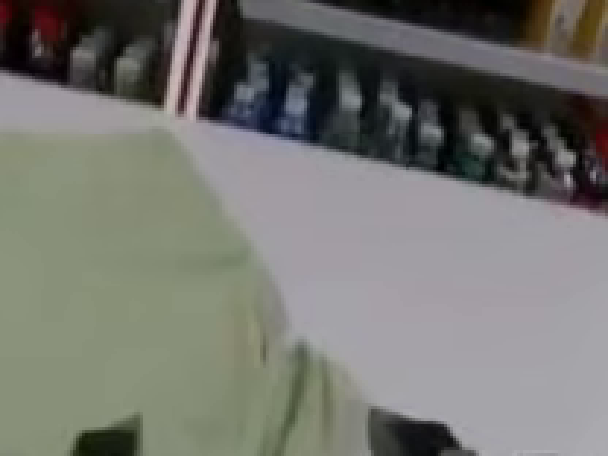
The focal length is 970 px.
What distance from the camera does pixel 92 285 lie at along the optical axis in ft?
1.51

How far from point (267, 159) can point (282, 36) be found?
3.700ft

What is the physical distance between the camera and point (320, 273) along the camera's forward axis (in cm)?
52.6

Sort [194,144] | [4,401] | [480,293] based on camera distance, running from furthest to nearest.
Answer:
[194,144], [480,293], [4,401]

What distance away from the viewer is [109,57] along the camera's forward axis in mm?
1603

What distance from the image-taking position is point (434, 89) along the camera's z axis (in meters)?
1.75

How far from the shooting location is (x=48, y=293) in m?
0.45

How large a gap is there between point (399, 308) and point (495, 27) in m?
1.09

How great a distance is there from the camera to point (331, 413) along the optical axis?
0.41 metres

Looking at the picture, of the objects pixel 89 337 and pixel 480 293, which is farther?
pixel 480 293

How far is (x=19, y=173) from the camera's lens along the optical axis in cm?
53.3

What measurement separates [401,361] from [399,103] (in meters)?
1.18

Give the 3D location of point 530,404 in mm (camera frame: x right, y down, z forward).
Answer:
(107, 84, 459)

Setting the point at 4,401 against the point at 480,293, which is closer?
the point at 4,401

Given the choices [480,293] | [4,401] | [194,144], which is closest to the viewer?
[4,401]

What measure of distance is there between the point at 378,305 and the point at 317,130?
1080mm

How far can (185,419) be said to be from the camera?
38.8cm

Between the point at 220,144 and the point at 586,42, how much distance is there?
1006 millimetres

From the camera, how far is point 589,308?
1.867 ft

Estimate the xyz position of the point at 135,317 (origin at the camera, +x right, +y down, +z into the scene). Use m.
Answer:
(-0.078, 0.041, 0.444)

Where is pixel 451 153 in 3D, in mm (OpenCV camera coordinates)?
(240, -119, 1607)

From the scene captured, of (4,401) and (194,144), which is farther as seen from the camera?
(194,144)

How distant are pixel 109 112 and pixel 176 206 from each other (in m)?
0.14
